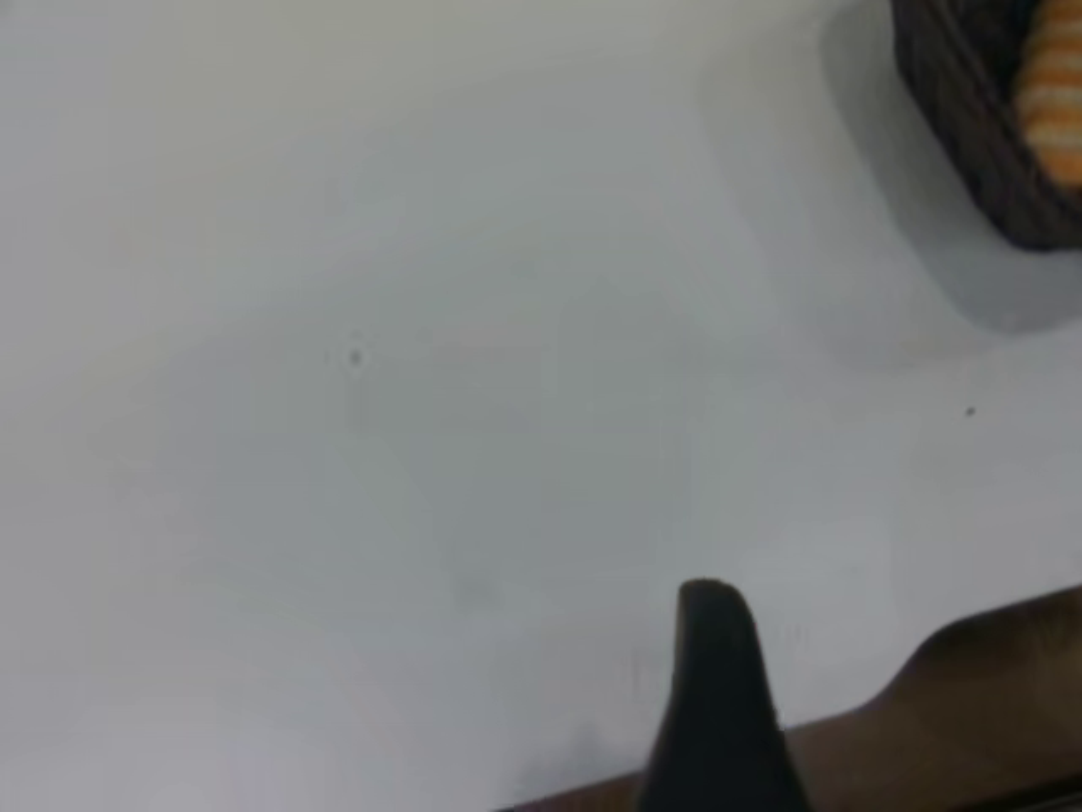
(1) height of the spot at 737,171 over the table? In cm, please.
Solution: 0.0cm.
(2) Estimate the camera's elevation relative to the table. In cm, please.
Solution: 48.4cm.
